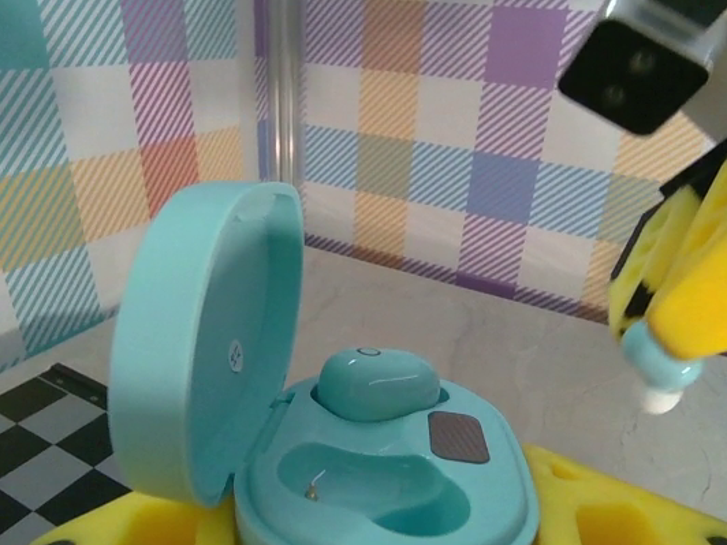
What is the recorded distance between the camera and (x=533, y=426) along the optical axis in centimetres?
46.2

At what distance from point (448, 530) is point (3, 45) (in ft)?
1.84

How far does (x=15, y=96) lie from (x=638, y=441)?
62.5cm

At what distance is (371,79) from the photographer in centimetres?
75.0

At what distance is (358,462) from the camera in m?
0.07

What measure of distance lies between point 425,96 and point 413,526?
0.71 meters

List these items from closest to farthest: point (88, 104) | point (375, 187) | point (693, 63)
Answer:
point (693, 63), point (88, 104), point (375, 187)

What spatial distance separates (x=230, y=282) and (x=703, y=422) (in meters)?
0.54

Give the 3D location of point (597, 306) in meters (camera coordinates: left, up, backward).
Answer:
(-0.317, -0.046, -0.711)

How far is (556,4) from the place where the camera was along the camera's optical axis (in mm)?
612

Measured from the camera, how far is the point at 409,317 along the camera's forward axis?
0.63 m

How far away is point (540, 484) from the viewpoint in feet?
0.23

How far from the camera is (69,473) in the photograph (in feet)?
1.12

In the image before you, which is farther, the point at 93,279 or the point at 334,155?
the point at 334,155

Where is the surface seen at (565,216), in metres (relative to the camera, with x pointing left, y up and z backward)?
(-0.264, 0.073, -0.692)

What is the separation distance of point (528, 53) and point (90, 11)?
1.572ft

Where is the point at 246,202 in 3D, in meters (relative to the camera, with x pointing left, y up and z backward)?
(0.015, 0.009, -0.071)

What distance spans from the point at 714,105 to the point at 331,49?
65.1cm

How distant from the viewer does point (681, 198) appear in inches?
6.75

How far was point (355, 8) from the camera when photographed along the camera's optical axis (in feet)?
2.37

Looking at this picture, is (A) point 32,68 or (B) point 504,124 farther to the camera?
(B) point 504,124

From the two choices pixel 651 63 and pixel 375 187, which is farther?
pixel 375 187

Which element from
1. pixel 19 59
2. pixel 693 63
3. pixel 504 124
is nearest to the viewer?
pixel 693 63
